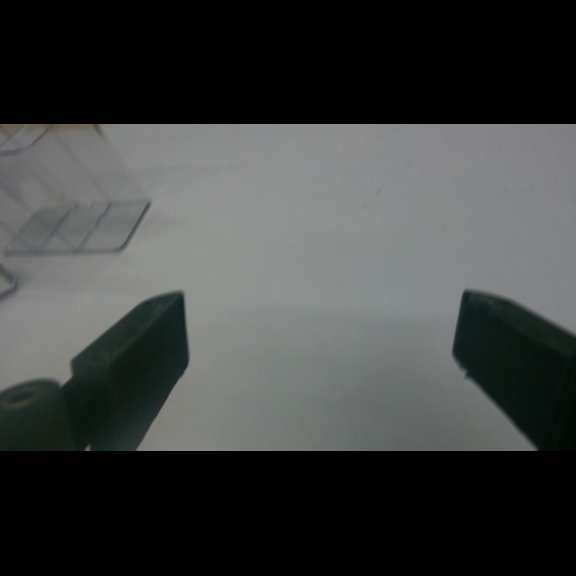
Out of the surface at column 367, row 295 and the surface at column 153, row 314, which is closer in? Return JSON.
{"result": "surface at column 153, row 314"}
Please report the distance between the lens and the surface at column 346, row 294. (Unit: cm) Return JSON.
{"result_cm": 18.1}
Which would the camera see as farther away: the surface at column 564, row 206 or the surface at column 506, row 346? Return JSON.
{"result": "surface at column 564, row 206"}
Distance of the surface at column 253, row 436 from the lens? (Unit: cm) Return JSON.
{"result_cm": 14.7}
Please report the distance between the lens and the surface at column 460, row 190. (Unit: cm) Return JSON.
{"result_cm": 20.9}
